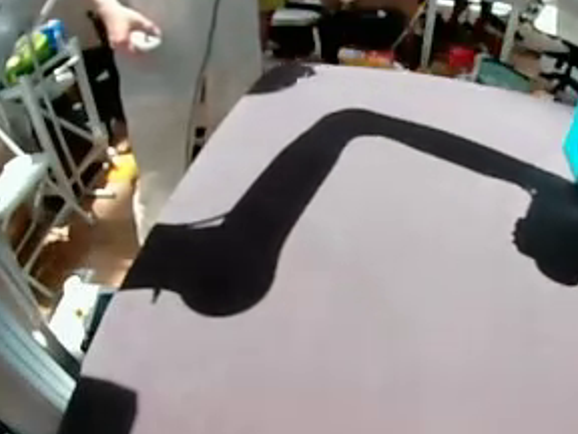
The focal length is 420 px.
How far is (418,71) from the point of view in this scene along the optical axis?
8.291 feet

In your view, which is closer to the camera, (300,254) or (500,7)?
(300,254)

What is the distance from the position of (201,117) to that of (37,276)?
1.12 m

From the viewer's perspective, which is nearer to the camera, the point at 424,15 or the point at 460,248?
the point at 460,248

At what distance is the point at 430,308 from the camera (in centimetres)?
44.6

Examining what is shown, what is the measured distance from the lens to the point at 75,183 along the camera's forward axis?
2017 millimetres

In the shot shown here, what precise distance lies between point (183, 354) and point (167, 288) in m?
0.10

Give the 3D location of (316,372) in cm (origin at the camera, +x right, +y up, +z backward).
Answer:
(2.5, -15.4, -40.2)

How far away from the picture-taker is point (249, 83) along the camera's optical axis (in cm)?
116.9

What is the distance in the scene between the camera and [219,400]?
1.279 feet

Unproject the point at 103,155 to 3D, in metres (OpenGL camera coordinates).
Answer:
(-1.047, 0.396, -2.222)

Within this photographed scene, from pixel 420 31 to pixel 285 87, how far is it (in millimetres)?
2044

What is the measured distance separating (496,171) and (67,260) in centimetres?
173.2

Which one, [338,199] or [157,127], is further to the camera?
[157,127]

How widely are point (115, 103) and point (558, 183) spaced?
2.36m

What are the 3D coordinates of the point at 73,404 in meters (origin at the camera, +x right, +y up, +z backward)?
(-0.256, -0.185, -0.402)

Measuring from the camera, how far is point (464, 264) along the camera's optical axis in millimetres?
490

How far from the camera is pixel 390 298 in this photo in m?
0.46

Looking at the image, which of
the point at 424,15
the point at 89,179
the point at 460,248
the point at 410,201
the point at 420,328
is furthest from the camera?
the point at 424,15

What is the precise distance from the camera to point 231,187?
25.41 inches

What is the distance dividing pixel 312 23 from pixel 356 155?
8.235 ft

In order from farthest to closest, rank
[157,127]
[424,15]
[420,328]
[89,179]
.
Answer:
[424,15] > [89,179] > [157,127] > [420,328]

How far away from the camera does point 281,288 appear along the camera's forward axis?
487 millimetres
